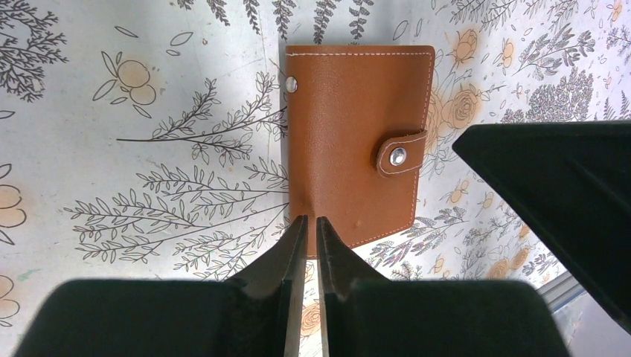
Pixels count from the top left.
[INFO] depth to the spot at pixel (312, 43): 146 millimeters.
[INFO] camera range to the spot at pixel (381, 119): 157 millimeters.
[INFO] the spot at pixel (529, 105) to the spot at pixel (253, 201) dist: 232 millimeters.
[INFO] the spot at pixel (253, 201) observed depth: 158 millimeters.
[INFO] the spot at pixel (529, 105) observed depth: 252 millimeters.
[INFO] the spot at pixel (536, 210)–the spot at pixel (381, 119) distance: 76 millimeters.
